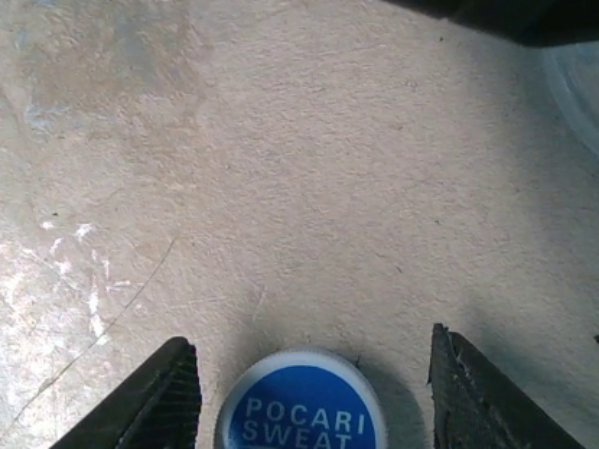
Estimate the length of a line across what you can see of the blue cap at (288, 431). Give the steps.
Actual size ~ 2.9 cm
Edge pixels: (217, 431), (386, 431)
Apparent size = 386 - 217 = 169 px
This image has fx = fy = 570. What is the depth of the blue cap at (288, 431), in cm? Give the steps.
Distance from the camera = focal length * actual size / apparent size = 570 * 2.9 / 169 = 9.8 cm
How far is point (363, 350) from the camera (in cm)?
11.1
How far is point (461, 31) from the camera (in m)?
0.13
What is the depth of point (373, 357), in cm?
11.0
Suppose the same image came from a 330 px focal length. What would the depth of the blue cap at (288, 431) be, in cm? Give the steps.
Distance from the camera = focal length * actual size / apparent size = 330 * 2.9 / 169 = 5.7 cm
